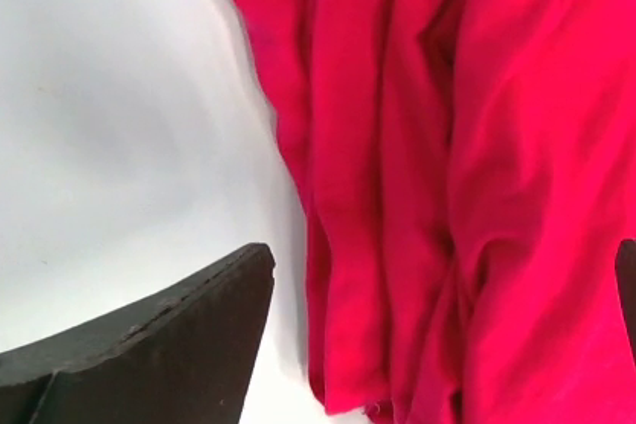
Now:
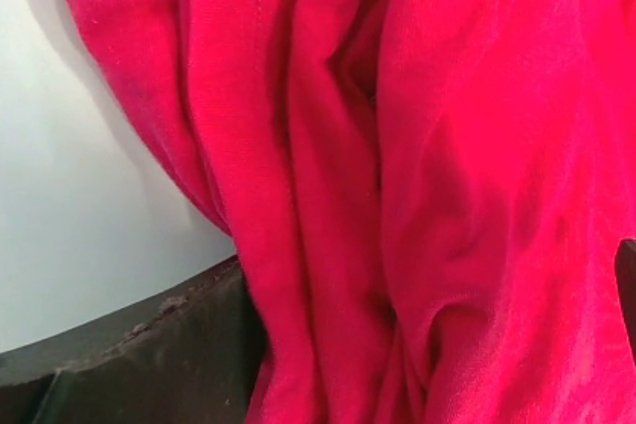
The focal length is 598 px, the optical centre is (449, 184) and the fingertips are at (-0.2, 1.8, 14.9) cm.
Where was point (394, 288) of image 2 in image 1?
[453, 220]
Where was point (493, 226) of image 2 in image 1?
[542, 180]
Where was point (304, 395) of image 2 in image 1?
[371, 295]
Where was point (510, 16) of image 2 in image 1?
[571, 6]
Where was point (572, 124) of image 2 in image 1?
[625, 103]
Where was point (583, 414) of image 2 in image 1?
[614, 352]
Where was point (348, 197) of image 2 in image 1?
[423, 146]
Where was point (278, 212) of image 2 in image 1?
[365, 152]
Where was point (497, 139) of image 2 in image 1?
[552, 109]
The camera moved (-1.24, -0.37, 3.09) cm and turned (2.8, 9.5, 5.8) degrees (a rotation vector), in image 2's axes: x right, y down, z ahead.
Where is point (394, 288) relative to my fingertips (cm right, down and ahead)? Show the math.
In image 1: (453, 220)
Lens distortion: small
With the camera's turn undone = (453, 220) rotated by (-2.8, -9.5, -5.8) degrees = (358, 255)
Parallax in x = 358 − 394 = -36 px
Pixels from centre = 358 − 449 = -91 px
Depth = (focal length × move right − pixels from centre × move ahead) ÷ parallax = (598 × (-1.24) − (-91) × 3.09) ÷ (-36) = (-741.52 − (-281.19)) ÷ (-36) = -460.33 ÷ (-36) = 12.8 cm
Right of the camera = (x − centre x) × depth ÷ focal length = (394 − 449) × 12.8 ÷ 598 = -1.2 cm
Down from the camera = (y − centre y) × depth ÷ focal length = (288 − 184) × 12.8 ÷ 598 = 2.2 cm
From the fingertips = (right, down, depth) − fingertips = (-1.2, 2.2, 12.8) − (-0.2, 1.8, 14.9) = (-1.0, 0.4, -2.1) cm
Would the fingertips close on that exact spot? maybe
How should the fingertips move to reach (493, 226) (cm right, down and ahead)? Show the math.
In image 1: (542, 180)
Lens distortion: small
With the camera's turn undone = (542, 180) rotated by (-2.8, -9.5, -5.8) degrees = (443, 205)
Parallax in x = 443 − 493 = -50 px
Pixels from centre = 443 − 449 = -6 px
Depth = (focal length × move right − pixels from centre × move ahead) ÷ parallax = (598 × (-1.24) − (-6) × 3.09) ÷ (-50) = (-741.52 − (-18.54)) ÷ (-50) = -722.98 ÷ (-50) = 14.5 cm
Right of the camera = (x − centre x) × depth ÷ focal length = (493 − 449) × 14.5 ÷ 598 = 1.1 cm
Down from the camera = (y − centre y) × depth ÷ focal length = (226 − 184) × 14.5 ÷ 598 = 1.0 cm
From the fingertips = (right, down, depth) − fingertips = (1.1, 1.0, 14.5) − (-0.2, 1.8, 14.9) = (1.3, -0.8, -0.4) cm
Would the fingertips close on that exact spot? yes
